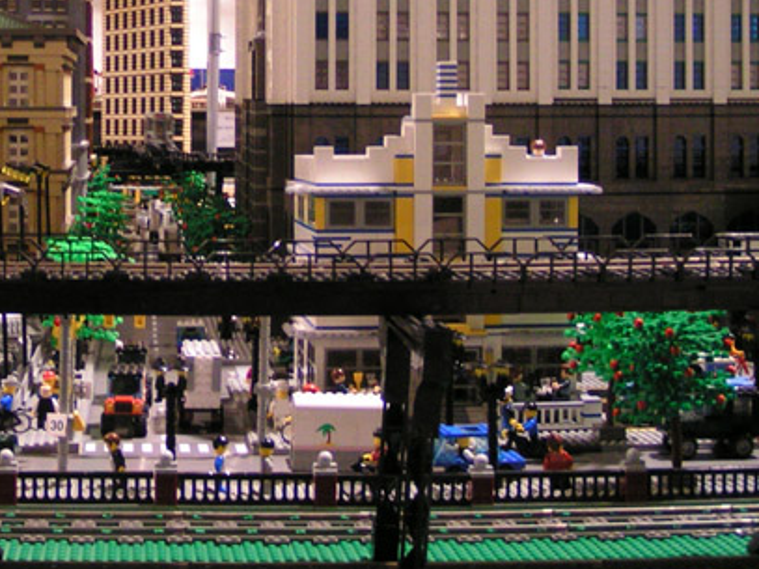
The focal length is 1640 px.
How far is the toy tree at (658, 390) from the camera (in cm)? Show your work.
Edges: (566, 350), (732, 350)
Physical span ≈ 12.7 cm
Span in pixels = 732 - 566 = 166 px
Depth = focal length * physical span / span in pixels = 1640 * 12.7 / 166 = 125.5 cm
